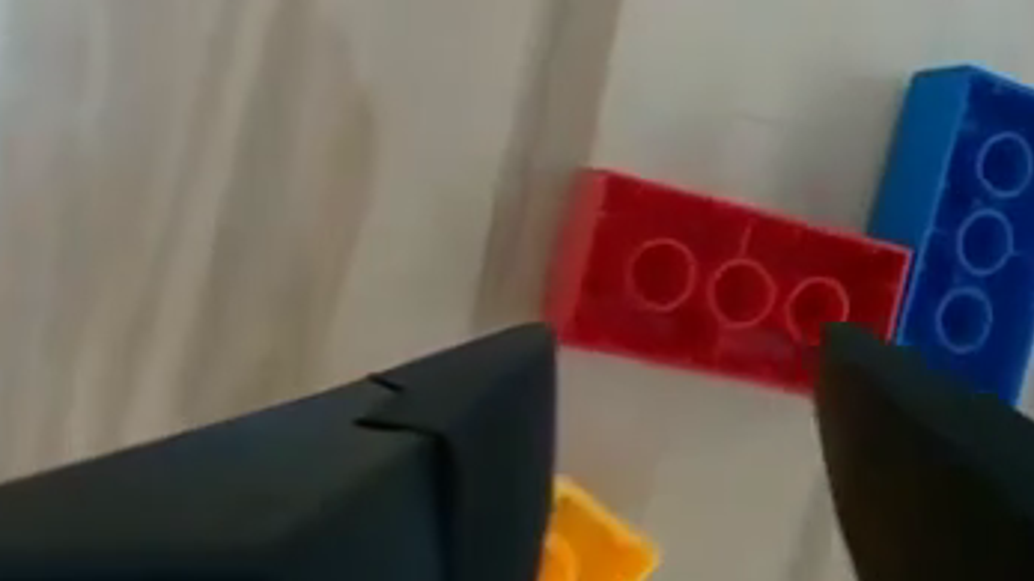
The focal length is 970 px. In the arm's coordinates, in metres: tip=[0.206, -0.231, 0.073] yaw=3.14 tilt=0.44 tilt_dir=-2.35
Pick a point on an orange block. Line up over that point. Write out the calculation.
Orange block: at (597, 558)
Where the gripper would land: (525, 282)
Gap right in the image ≈ 0.009 m
Gap up in the image ≈ -0.049 m
Image right, in the arm's axes = (cos(yaw), sin(yaw)) = (cos(3.14), sin(3.14)) = (-1.000, 0.002)
Image up, in the arm's axes = (-sin(yaw), cos(yaw)) = (-0.002, -1.000)
Move = gap right · image right + gap up · image up = 0.009 · (-1.000, 0.002) + (-0.049) · (-0.002, -1.000) = (-0.009, 0.049) m
Goal = tip + move = (0.206, -0.231) + (-0.009, 0.049) = (0.197, -0.182) m
Distance to move = √((-0.009)² + 0.049²) = 0.050 m
Lined up already (within 0.02 m)? 0.050 ≥ 0.02, so no
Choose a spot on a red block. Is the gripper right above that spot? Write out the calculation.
Red block: at (701, 284)
Where the gripper would land: (525, 282)
Gap right in the image ≈ 0.029 m
Gap up in the image ≈ 0.001 m
Image right, in the arm's axes = (cos(yaw), sin(yaw)) = (cos(3.14), sin(3.14)) = (-1.000, 0.002)
Image up, in the arm's axes = (-sin(yaw), cos(yaw)) = (-0.002, -1.000)
Move = gap right · image right + gap up · image up = 0.029 · (-1.000, 0.002) + 0.001 · (-0.002, -1.000) = (-0.029, -0.001) m
Goal = tip + move = (0.206, -0.231) + (-0.029, -0.001) = (0.177, -0.232) m
Distance to move = √((-0.029)² + (-0.001)²) = 0.029 m
Lined up (within 0.02 m)? 0.029 ≥ 0.02, so no
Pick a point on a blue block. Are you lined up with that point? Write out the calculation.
Blue block: at (987, 141)
Where the gripper would land: (525, 282)
Gap right in the image ≈ 0.091 m
Gap up in the image ≈ 0.027 m
Image right, in the arm's axes = (cos(yaw), sin(yaw)) = (cos(3.14), sin(3.14)) = (-1.000, 0.002)
Image up, in the arm's axes = (-sin(yaw), cos(yaw)) = (-0.002, -1.000)
Move = gap right · image right + gap up · image up = 0.091 · (-1.000, 0.002) + 0.027 · (-0.002, -1.000) = (-0.091, -0.027) m
Goal = tip + move = (0.206, -0.231) + (-0.091, -0.027) = (0.115, -0.258) m
Distance to move = √((-0.091)² + (-0.027)²) = 0.095 m
Lined up (within 0.02 m)? 0.095 ≥ 0.02, so no
